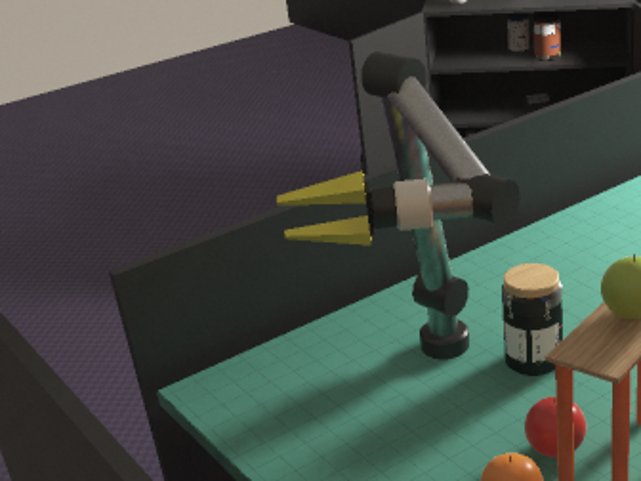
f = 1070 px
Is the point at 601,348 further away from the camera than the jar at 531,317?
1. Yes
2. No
2
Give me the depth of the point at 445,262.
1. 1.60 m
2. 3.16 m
1
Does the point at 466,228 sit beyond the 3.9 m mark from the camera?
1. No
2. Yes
1
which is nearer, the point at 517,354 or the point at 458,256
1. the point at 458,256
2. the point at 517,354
2
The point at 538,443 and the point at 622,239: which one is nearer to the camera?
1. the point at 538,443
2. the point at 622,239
1
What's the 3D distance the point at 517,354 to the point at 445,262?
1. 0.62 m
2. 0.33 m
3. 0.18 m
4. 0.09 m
3
